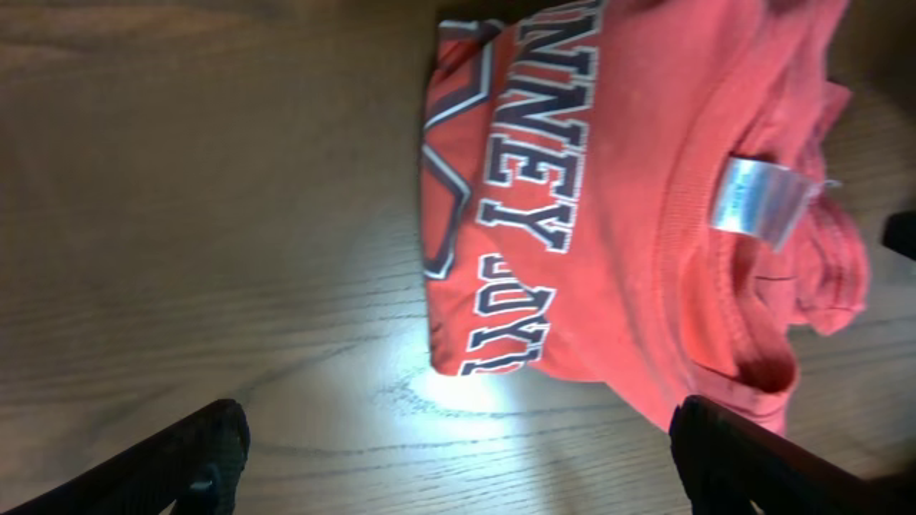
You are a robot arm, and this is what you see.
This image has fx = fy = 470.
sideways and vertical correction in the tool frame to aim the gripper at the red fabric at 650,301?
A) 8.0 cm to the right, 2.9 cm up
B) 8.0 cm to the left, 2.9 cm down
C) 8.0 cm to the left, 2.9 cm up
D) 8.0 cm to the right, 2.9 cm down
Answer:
D) 8.0 cm to the right, 2.9 cm down
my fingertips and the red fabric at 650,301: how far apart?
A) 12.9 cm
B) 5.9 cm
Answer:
A) 12.9 cm
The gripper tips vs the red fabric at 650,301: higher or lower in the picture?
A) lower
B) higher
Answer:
A) lower
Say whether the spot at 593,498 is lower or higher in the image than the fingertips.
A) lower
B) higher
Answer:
A) lower
